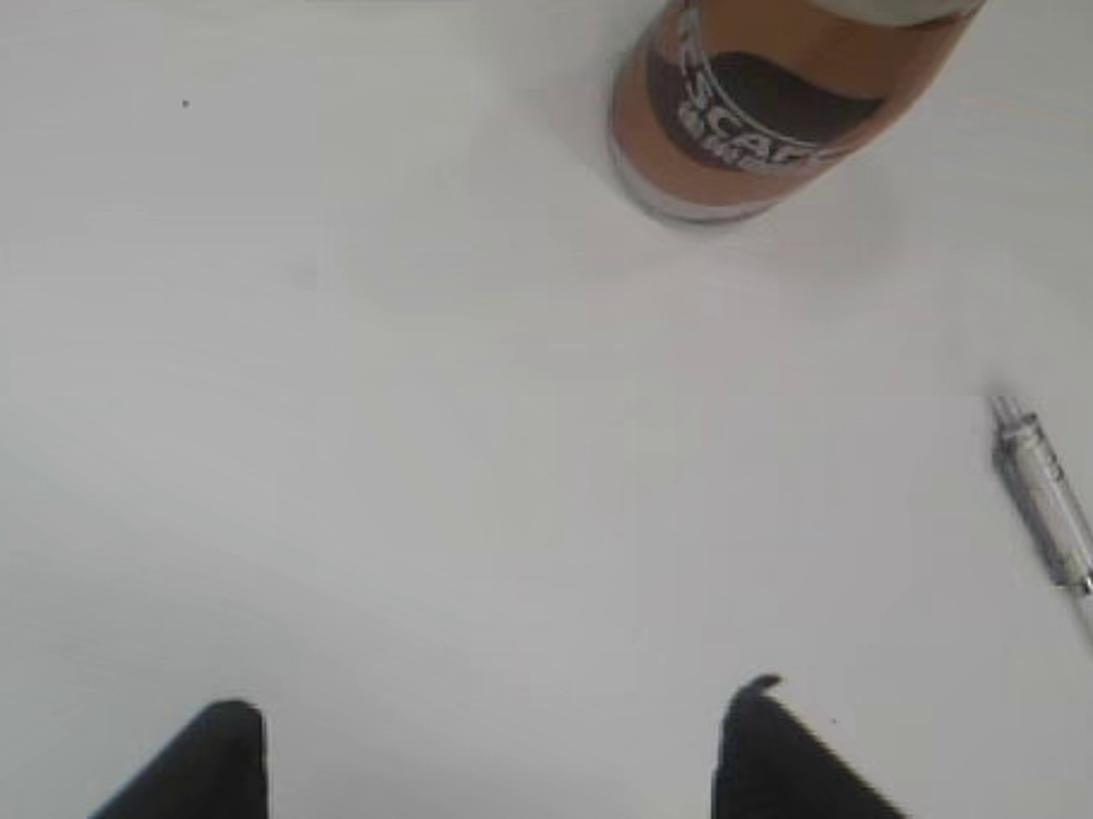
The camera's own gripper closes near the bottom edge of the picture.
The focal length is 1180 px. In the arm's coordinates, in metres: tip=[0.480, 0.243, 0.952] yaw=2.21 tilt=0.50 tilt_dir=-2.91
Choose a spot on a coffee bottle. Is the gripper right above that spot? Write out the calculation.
Coffee bottle: at (793, 44)
Going straight down, the gripper lands at: (327, 653)
Offset right in the picture: about 0.084 m
Offset up in the picture: about 0.130 m
Picture right, in the arm's axes = (cos(yaw), sin(yaw)) = (cos(2.21), sin(2.21)) = (-0.597, 0.803)
Picture up, in the arm's axes = (-sin(yaw), cos(yaw)) = (-0.803, -0.597)
Move = offset right * picture right + offset up * picture up = 0.084 * (-0.597, 0.803) + 0.130 * (-0.803, -0.597) = (-0.155, -0.010) m
Target = tip + move = (0.480, 0.243) + (-0.155, -0.010) = (0.325, 0.233) m
Length of the move = sqrt((-0.155)^2 + (-0.010)^2) = 0.155 m
Lined up (within 0.02 m)? 0.155 >= 0.02, so no
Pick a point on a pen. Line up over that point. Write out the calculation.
Pen: at (1029, 464)
Going straight down, the gripper lands at: (327, 653)
Offset right in the picture: about 0.197 m
Offset up in the picture: about 0.054 m
Picture right, in the arm's axes = (cos(yaw), sin(yaw)) = (cos(2.21), sin(2.21)) = (-0.597, 0.803)
Picture up, in the arm's axes = (-sin(yaw), cos(yaw)) = (-0.803, -0.597)
Move = offset right * picture right + offset up * picture up = 0.197 * (-0.597, 0.803) + 0.054 * (-0.803, -0.597) = (-0.161, 0.126) m
Target = tip + move = (0.480, 0.243) + (-0.161, 0.126) = (0.319, 0.369) m
Length of the move = sqrt((-0.161)^2 + 0.126^2) = 0.204 m
Lined up before the move (within 0.02 m)? 0.204 >= 0.02, so no
